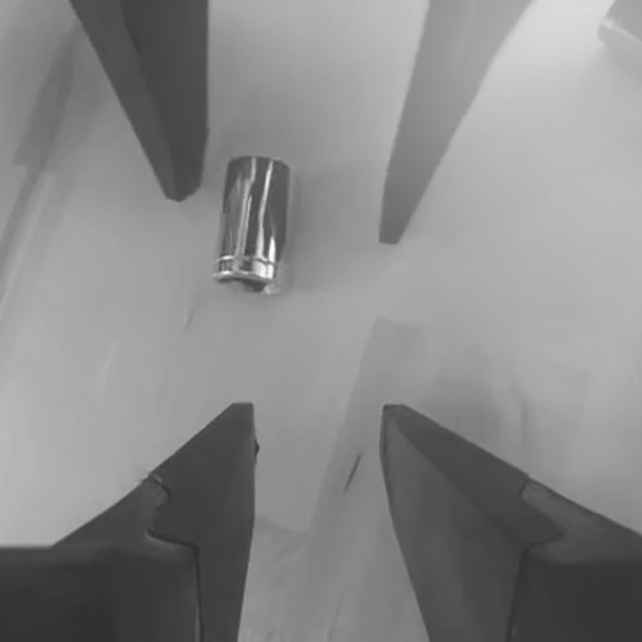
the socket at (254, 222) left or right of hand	Left
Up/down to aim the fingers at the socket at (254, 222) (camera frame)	Up
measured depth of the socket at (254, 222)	12.5 centimetres
